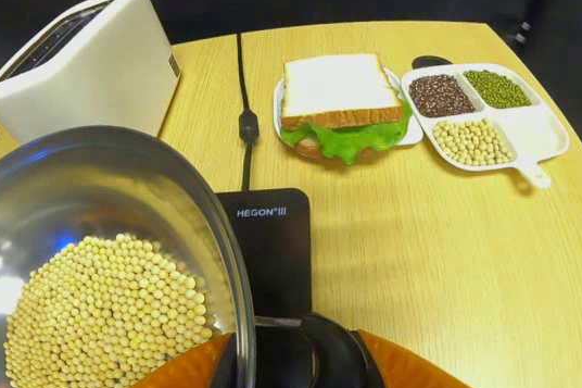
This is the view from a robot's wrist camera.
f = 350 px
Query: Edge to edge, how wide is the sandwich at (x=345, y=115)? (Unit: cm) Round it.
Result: ~11 cm.
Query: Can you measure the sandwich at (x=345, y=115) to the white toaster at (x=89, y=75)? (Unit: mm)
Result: ~219 mm.
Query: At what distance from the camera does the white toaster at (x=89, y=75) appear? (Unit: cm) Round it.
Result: ~24 cm.
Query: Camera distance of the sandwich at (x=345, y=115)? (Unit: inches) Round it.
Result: ~11 in.
